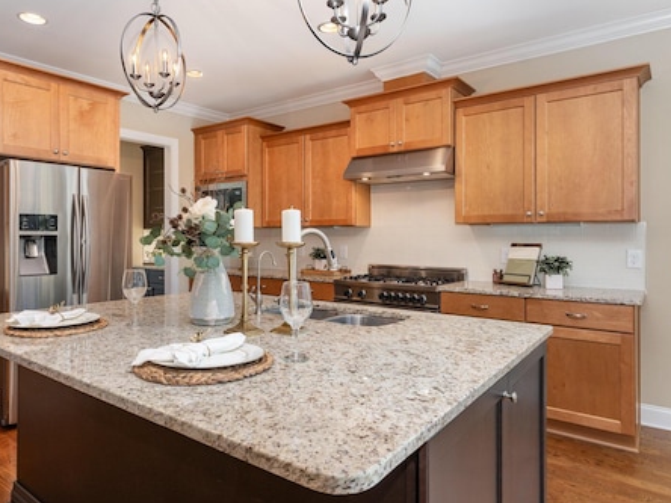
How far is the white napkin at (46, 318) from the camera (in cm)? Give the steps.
Edge pixels: (6, 320), (82, 317)
Real size: about 27.3 cm
Apparent size = sqrt((82 - 6)^2 + (320 - 317)^2) = 76 px
Focal length: about 500 px
Distance from the camera = focal length * real size / apparent size = 500 * 27.3 / 76 = 179.6 cm
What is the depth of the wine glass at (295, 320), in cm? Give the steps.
Edge pixels: (296, 279), (296, 362)
Real size: about 23.7 cm
Apparent size = 362 - 279 = 83 px
Distance from the camera = focal length * real size / apparent size = 500 * 23.7 / 83 = 142.8 cm
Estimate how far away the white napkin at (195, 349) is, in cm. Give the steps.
Edge pixels: (131, 363), (243, 344)
Real size: about 28.9 cm
Apparent size = sqrt((243 - 131)^2 + (363 - 344)^2) = 114 px
Distance from the camera = focal length * real size / apparent size = 500 * 28.9 / 114 = 126.8 cm
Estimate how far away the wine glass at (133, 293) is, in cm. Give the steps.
Edge pixels: (134, 267), (134, 325)
Real size: about 22.9 cm
Apparent size = 325 - 267 = 58 px
Distance from the camera = focal length * real size / apparent size = 500 * 22.9 / 58 = 197.4 cm
